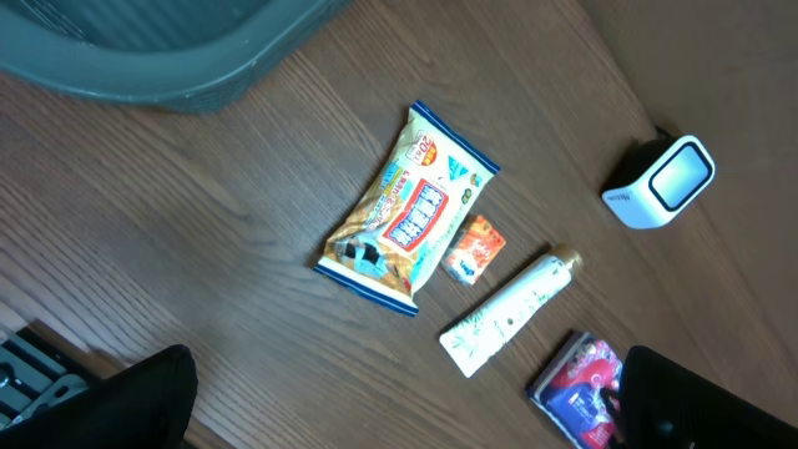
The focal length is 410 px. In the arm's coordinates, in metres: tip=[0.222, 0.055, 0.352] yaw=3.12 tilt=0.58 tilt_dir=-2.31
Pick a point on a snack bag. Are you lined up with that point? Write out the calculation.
Snack bag: pixel (387, 247)
Going straight down, the gripper lands at: (263, 247)
Gap right in the picture ≈ 0.132 m
Gap up in the picture ≈ -0.002 m
Picture right, in the arm's axes = (cos(yaw), sin(yaw)) = (cos(3.12), sin(3.12)) = (-1.000, 0.022)
Picture up, in the arm's axes = (-sin(yaw), cos(yaw)) = (-0.022, -1.000)
Move = gap right × picture right + gap up × picture up = 0.132 × (-1.000, 0.022) + (-0.002) × (-0.022, -1.000) = (-0.132, 0.005) m
New position = tip + move = (0.222, 0.055) + (-0.132, 0.005) = (0.090, 0.060) m
Length of the move = √((-0.132)² + 0.005²) = 0.132 m
Lined up (within 0.02 m)? 0.132 ≥ 0.02, so no
